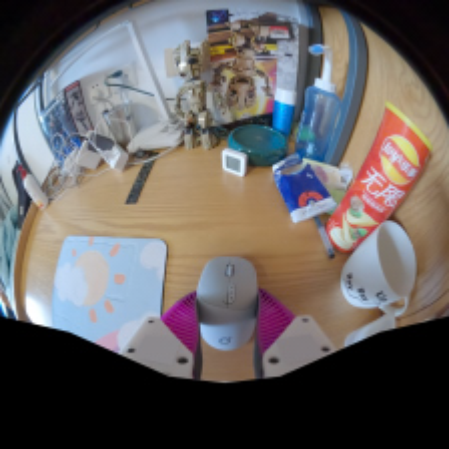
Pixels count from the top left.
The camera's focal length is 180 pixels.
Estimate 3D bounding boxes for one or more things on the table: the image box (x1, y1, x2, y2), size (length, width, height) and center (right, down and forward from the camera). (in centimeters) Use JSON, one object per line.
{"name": "blue snack packet", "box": [273, 152, 337, 222], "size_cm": [12.1, 7.2, 3.1], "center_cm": [12.0, -6.0, 26.3]}

